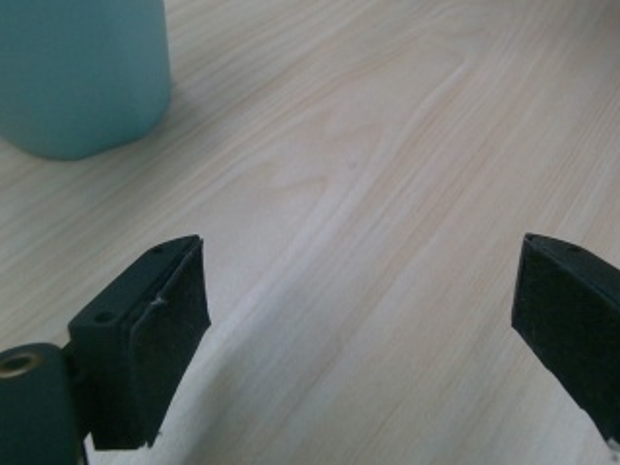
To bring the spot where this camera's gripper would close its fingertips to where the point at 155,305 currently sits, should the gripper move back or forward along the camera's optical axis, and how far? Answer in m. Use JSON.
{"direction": "back", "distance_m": 0.041}

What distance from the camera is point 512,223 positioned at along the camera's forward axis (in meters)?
0.176

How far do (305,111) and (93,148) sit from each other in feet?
0.290

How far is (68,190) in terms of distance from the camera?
15.9 centimetres

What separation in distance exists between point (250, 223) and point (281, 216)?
1.2cm

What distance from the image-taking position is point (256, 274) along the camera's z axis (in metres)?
0.152

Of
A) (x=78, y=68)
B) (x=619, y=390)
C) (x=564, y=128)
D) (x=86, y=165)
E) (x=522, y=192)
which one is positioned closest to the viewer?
(x=619, y=390)

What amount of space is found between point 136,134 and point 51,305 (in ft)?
0.236

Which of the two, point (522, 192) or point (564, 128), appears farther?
point (564, 128)

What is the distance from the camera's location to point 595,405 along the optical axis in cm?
7.0

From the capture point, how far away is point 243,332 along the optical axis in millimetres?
142

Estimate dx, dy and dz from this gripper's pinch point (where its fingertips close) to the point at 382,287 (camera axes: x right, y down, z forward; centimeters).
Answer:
(1.5, 1.3, 4.2)

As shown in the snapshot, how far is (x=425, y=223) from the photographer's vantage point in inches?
6.73

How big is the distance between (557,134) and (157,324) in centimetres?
21.0

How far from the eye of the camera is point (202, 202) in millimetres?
163

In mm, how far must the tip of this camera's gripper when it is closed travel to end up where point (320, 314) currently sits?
42

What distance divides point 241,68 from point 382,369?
0.483 feet

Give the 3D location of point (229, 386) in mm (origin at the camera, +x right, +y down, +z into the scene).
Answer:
(-25, 49, 134)

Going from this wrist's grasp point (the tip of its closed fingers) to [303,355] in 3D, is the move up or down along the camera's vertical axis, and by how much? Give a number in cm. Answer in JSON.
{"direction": "down", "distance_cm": 3.4}

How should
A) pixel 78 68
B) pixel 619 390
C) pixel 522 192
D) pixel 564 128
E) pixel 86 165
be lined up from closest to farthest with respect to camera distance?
pixel 619 390 → pixel 78 68 → pixel 86 165 → pixel 522 192 → pixel 564 128

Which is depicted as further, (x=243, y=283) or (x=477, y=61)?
(x=477, y=61)

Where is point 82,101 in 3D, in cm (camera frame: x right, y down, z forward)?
(-7.6, -4.3, 14.1)

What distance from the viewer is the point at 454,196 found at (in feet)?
0.588

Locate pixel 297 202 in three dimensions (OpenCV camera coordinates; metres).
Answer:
(-0.005, -0.012, 0.168)

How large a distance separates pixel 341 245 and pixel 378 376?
0.163 ft

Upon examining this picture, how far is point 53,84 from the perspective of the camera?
5.13 inches

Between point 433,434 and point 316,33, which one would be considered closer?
point 433,434
